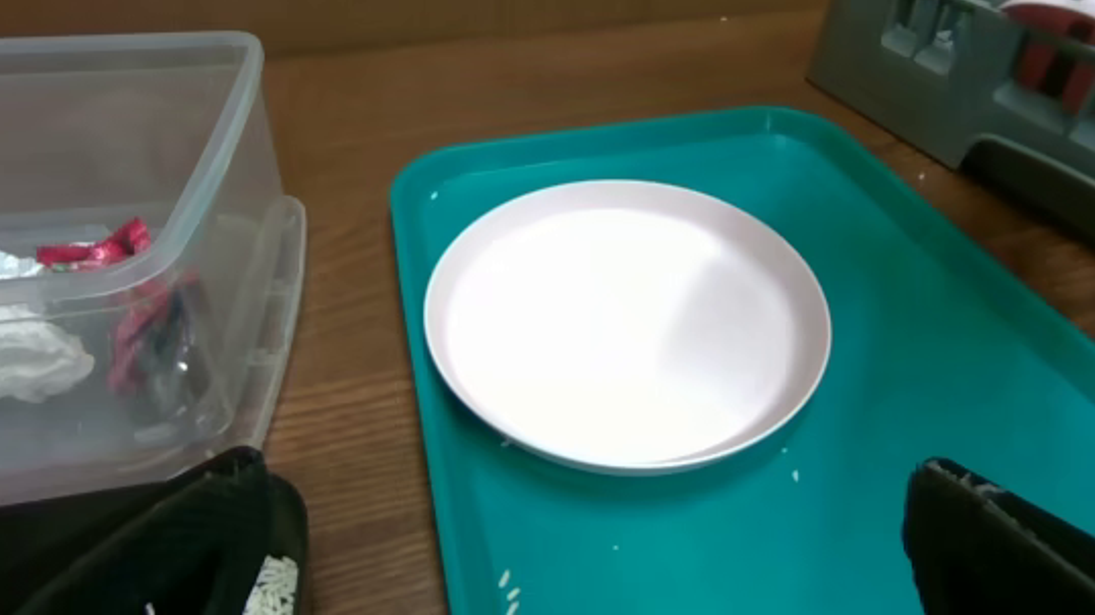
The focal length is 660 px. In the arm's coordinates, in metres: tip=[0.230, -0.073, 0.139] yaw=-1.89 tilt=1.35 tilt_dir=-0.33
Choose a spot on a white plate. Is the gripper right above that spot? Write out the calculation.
White plate: pixel (627, 318)
Where the gripper would land: below the image
Error right in the image ≈ 0.024 m
Error up in the image ≈ 0.176 m
Image right, in the arm's axes = (cos(yaw), sin(yaw)) = (cos(-1.89), sin(-1.89)) = (-0.314, -0.949)
Image up, in the arm's axes = (-sin(yaw), cos(yaw)) = (0.949, -0.314)
Move = error right · image right + error up · image up = 0.024 · (-0.314, -0.949) + 0.176 · (0.949, -0.314) = (0.159, -0.078) m
New position = tip + move = (0.230, -0.073) + (0.159, -0.078) = (0.389, -0.151) m
Distance to move = √(0.159² + (-0.078)²) = 0.177 m
Lined up (within 0.02 m)? 0.177 ≥ 0.02, so no
